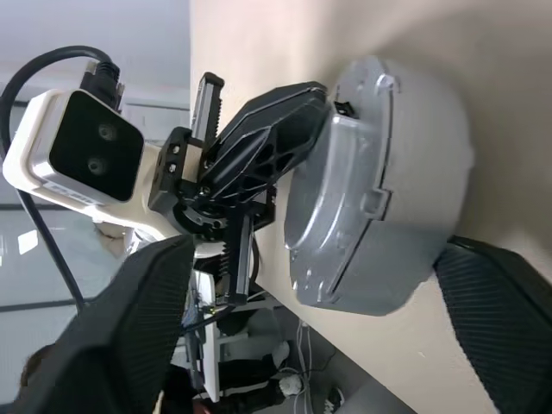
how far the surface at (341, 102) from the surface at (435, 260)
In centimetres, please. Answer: 5.3 cm
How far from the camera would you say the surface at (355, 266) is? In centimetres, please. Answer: 8.6 cm
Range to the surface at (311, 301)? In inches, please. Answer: 3.8 in
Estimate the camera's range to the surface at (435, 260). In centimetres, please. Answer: 8.8 cm
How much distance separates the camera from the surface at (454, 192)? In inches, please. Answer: 3.4 in
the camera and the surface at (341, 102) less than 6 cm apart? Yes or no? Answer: no
